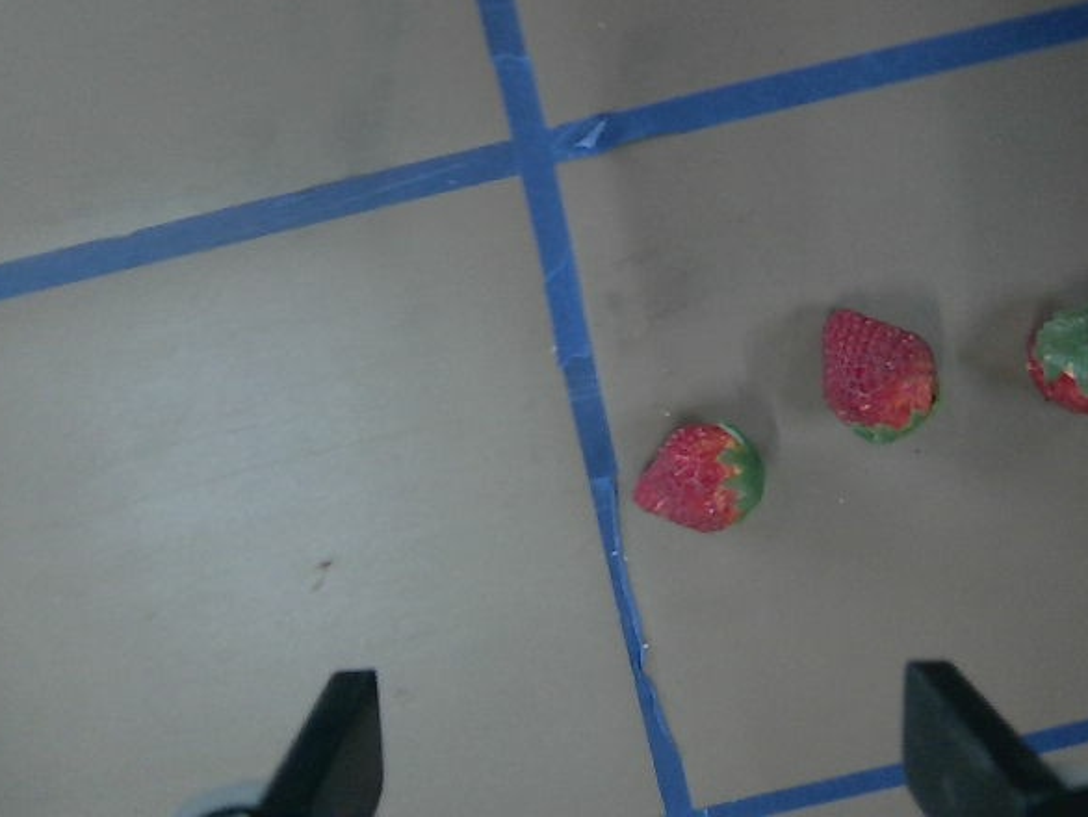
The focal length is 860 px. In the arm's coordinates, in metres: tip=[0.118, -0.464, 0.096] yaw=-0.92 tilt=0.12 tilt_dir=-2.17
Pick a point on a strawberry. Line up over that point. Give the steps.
Strawberry: pixel (879, 366)
Spot straight below the gripper: (598, 480)
Offset right in the picture ≈ 0.076 m
Offset up in the picture ≈ 0.040 m
Picture right, in the arm's axes = (cos(yaw), sin(yaw)) = (cos(-0.92), sin(-0.92)) = (0.606, -0.796)
Picture up, in the arm's axes = (-sin(yaw), cos(yaw)) = (0.796, 0.606)
Move = offset right × picture right + offset up × picture up = 0.076 × (0.606, -0.796) + 0.040 × (0.796, 0.606) = (0.078, -0.036) m
New position = tip + move = (0.118, -0.464) + (0.078, -0.036) = (0.196, -0.500) m
Length of the move = √(0.078² + (-0.036)²) = 0.086 m
Lined up before moving (within 0.02 m)? 0.086 ≥ 0.02, so no
